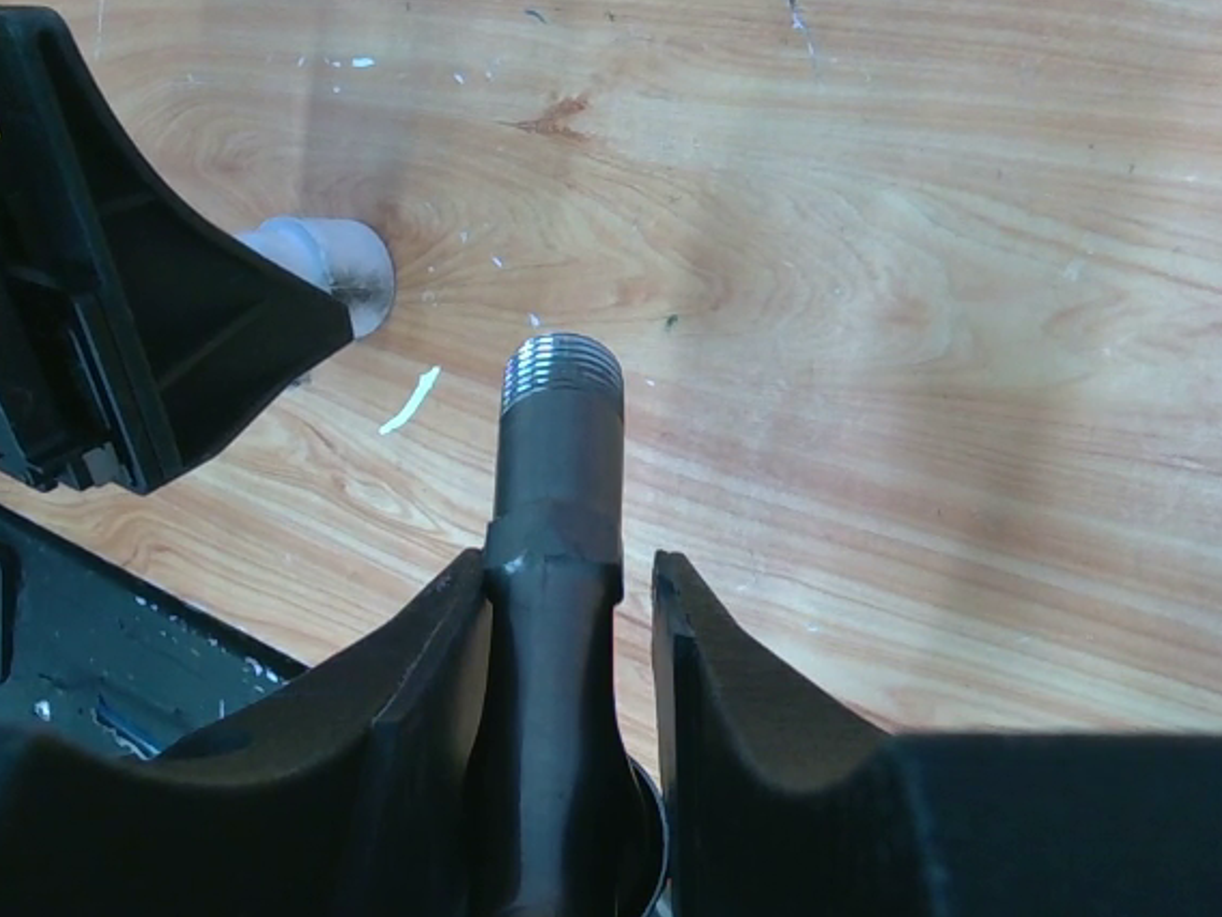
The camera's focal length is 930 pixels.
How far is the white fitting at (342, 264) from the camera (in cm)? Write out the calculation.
Actual span ≈ 4.1 cm
Edges: (283, 216), (391, 305)
Span in pixels = √((391 − 283)² + (305 − 216)²) = 140 px
Depth = focal length × actual span / span in pixels = 930 × 4.1 / 140 = 27.2 cm
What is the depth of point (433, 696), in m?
0.089
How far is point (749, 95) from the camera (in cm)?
22.9
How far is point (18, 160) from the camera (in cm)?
17.7
